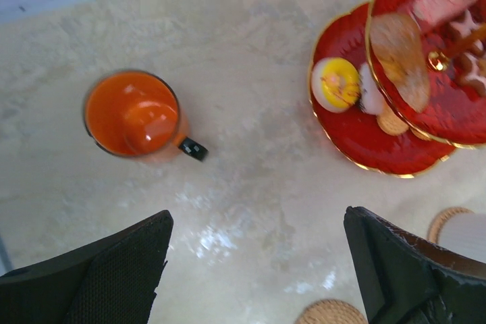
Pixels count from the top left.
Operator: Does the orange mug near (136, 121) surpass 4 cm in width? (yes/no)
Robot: Yes.
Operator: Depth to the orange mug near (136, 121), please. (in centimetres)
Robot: Approx. 34.8 cm.
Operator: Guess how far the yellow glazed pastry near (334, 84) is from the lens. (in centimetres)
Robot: Approx. 35.2 cm.
